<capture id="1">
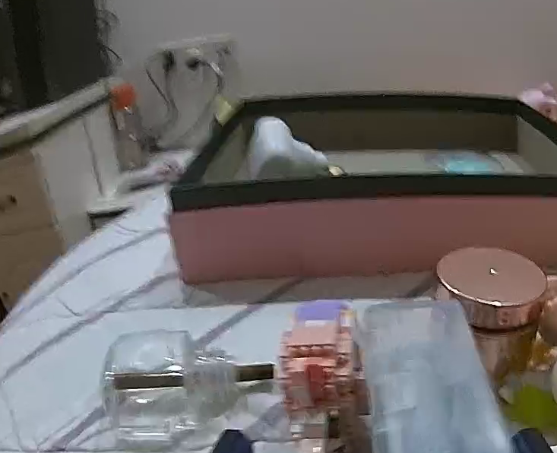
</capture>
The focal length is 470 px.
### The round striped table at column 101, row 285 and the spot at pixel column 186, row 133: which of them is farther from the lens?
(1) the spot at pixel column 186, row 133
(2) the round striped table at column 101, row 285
1

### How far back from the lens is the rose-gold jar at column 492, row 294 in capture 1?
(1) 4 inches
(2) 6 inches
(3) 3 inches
2

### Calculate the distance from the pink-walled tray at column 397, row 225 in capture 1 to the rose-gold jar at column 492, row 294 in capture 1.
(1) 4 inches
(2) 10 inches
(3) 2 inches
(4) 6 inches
1

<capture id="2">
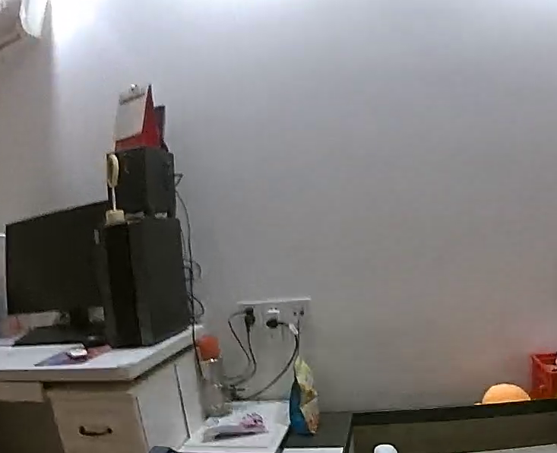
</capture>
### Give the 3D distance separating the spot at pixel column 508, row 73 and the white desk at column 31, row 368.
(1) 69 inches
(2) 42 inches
1

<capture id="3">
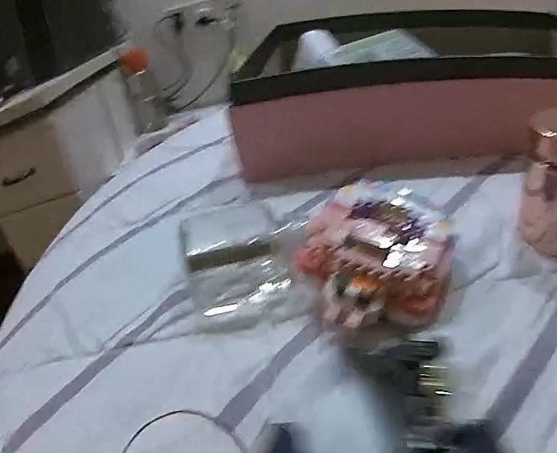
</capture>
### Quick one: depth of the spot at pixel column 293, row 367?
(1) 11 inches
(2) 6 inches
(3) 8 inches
2

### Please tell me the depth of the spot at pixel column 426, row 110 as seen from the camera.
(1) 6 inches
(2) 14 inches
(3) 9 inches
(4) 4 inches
3

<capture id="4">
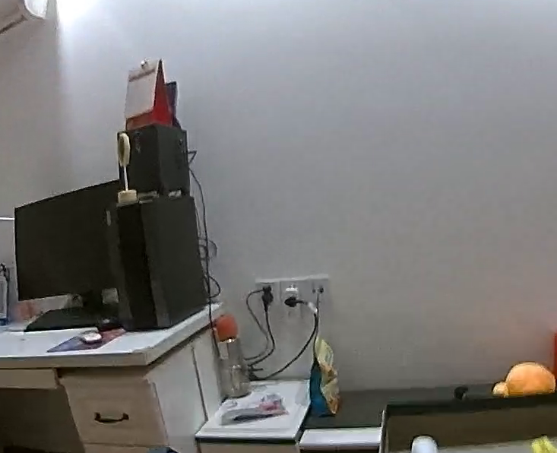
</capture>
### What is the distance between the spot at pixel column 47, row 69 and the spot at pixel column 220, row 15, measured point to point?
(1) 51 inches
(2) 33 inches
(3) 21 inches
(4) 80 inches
2

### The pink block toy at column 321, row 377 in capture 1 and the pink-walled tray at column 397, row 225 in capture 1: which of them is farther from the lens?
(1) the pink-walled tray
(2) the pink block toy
1

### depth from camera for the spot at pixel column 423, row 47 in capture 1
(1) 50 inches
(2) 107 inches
1

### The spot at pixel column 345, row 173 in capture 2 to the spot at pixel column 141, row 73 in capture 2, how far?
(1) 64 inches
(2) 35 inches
2

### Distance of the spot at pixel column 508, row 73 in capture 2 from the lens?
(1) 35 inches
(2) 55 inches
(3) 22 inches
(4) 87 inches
2

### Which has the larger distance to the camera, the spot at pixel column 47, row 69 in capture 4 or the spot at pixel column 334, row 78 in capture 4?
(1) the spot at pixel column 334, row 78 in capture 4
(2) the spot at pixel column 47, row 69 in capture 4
2

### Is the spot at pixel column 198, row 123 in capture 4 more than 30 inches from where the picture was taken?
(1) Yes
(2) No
1

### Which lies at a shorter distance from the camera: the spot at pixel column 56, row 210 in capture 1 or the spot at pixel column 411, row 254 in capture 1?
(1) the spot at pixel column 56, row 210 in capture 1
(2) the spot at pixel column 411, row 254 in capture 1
2

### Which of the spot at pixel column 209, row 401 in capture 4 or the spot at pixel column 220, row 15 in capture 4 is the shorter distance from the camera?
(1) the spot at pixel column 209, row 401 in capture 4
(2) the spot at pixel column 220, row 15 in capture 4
1

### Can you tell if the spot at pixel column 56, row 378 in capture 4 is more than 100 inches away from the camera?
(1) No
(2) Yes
1

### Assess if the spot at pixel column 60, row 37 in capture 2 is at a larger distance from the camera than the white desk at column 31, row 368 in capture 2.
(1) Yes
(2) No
1

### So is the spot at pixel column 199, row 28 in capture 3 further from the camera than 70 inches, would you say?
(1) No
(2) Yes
1

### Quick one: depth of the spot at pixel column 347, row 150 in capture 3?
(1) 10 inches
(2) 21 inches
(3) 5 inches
1

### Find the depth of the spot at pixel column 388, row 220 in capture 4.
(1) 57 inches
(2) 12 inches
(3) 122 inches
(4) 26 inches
1

